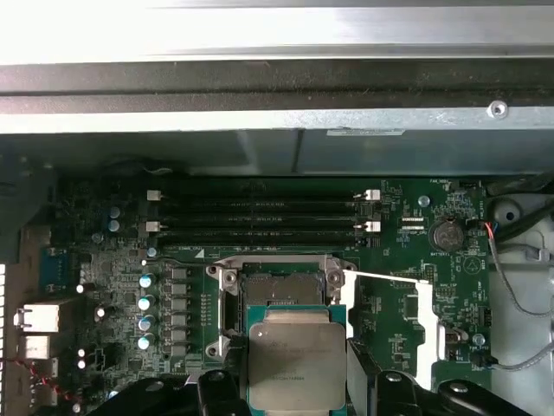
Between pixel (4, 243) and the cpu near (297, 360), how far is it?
18.2 centimetres
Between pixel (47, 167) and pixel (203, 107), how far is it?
15.1 centimetres
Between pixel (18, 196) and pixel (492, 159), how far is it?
25.9 centimetres
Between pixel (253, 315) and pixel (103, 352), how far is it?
13.7 centimetres
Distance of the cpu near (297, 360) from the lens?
14.4 centimetres
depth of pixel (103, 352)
22.4 centimetres
